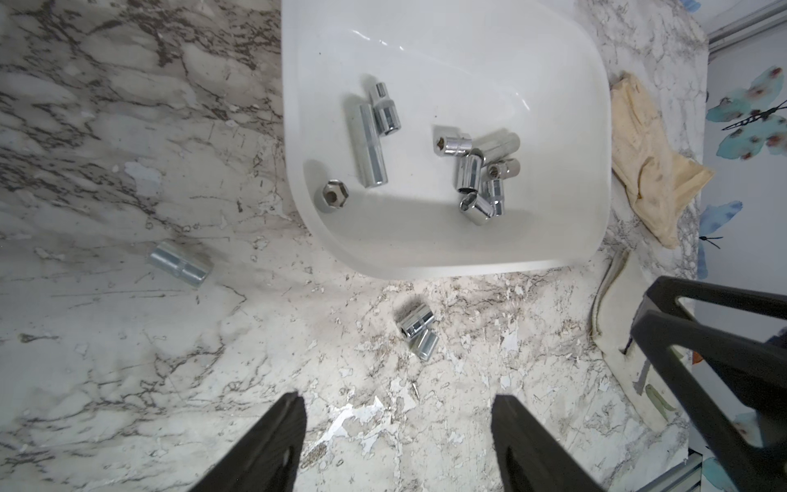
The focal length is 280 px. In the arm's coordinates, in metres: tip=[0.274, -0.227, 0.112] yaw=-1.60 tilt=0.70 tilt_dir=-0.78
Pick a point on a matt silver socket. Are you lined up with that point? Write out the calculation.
Matt silver socket: at (471, 162)
Where the gripper would land if it went straight down: (321, 336)
Gap right in the picture ≈ 0.113 m
Gap up in the picture ≈ 0.118 m
Picture right, in the arm's axes = (cos(yaw), sin(yaw)) = (cos(-1.60), sin(-1.60)) = (-0.029, -1.000)
Picture up, in the arm's axes = (-sin(yaw), cos(yaw)) = (1.000, -0.029)
Move = gap right × picture right + gap up × picture up = 0.113 × (-0.029, -1.000) + 0.118 × (1.000, -0.029) = (0.115, -0.116) m
Target = tip + move = (0.274, -0.227) + (0.115, -0.116) = (0.389, -0.343) m
Distance to move = √(0.115² + (-0.116)²) = 0.163 m
Lined up (within 0.02 m)? 0.163 ≥ 0.02, so no
